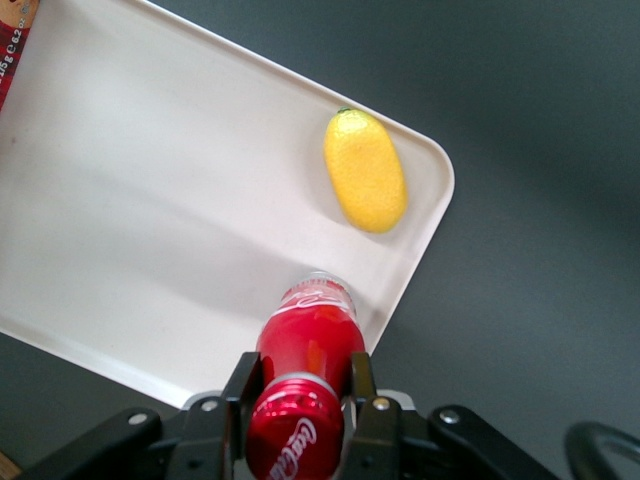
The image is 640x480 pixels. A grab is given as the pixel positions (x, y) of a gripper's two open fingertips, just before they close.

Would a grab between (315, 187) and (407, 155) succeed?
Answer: Yes

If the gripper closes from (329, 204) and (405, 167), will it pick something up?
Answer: Yes

